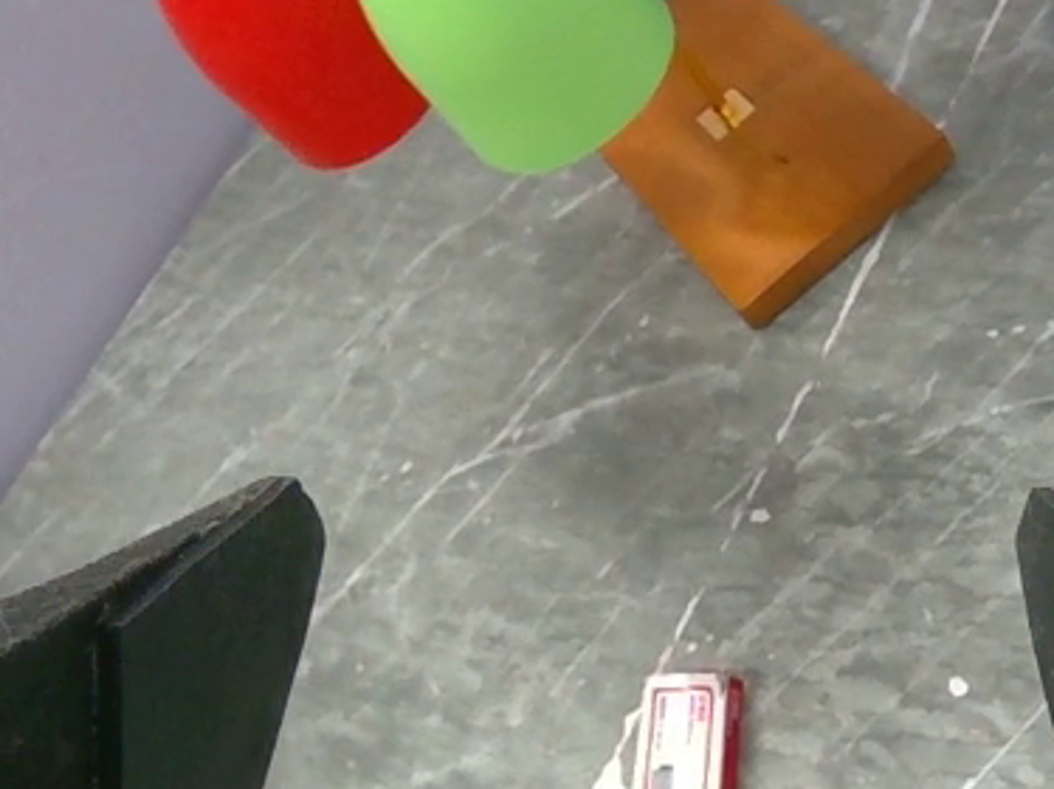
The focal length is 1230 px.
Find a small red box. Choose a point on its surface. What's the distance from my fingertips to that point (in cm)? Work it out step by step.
Where the fingertips would meet: at (665, 514), depth ≈ 14.9 cm
Small red box: at (686, 759), depth ≈ 45.6 cm
Ahead = object depth - fingertip depth = 45.6 - 14.9 = 30.7 cm
Right of the fingertips ≈ -0.4 cm
Down from the fingertips ≈ 13.0 cm
Total distance = √(ahead² + right² + down²) = √(30.7² + (-0.4)² + 13.0²) = 33.3 cm
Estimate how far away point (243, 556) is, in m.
0.13
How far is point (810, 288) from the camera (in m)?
0.56
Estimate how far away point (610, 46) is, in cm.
38.4
